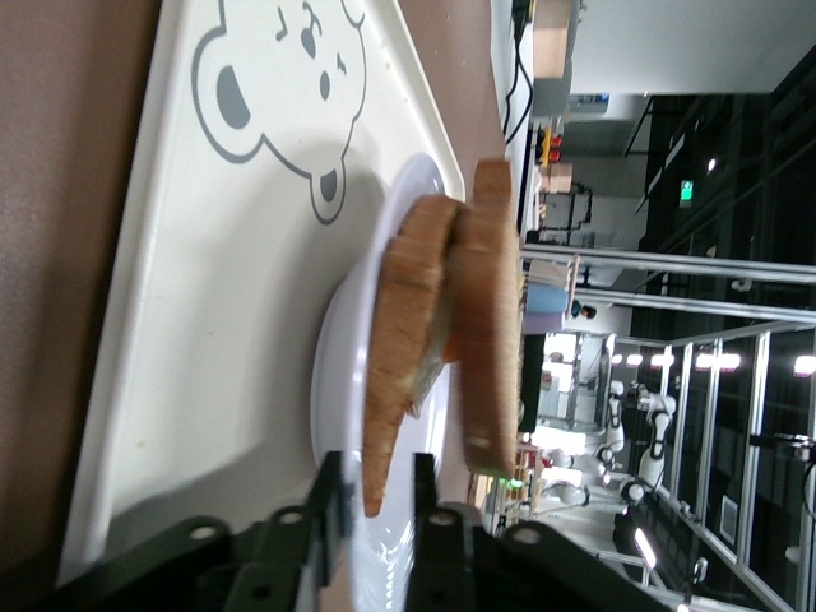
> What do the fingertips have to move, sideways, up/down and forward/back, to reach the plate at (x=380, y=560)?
You'd move 2 millimeters to the left, 39 millimeters down and 27 millimeters forward.
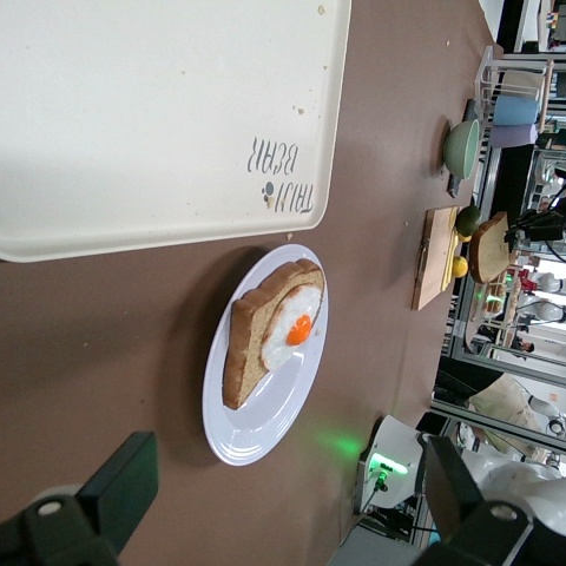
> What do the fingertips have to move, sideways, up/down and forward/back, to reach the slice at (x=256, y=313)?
You'd move 42 millimeters to the left, 25 millimeters up and 202 millimeters forward.
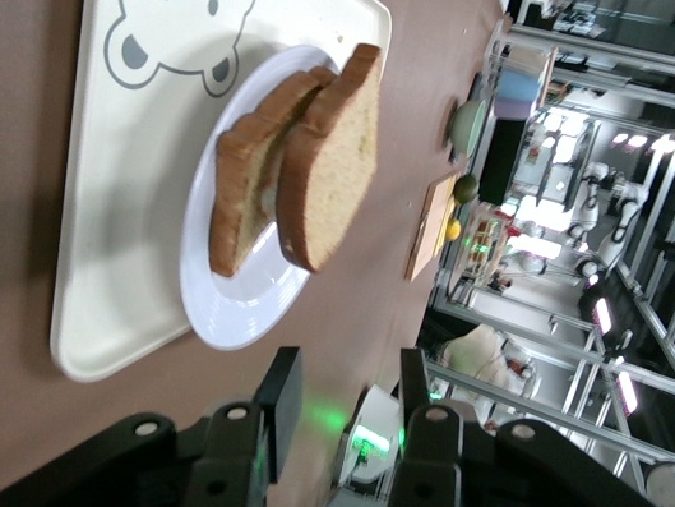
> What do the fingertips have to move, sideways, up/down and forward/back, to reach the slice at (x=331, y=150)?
You'd move 20 millimeters to the left, 84 millimeters up and 139 millimeters forward.
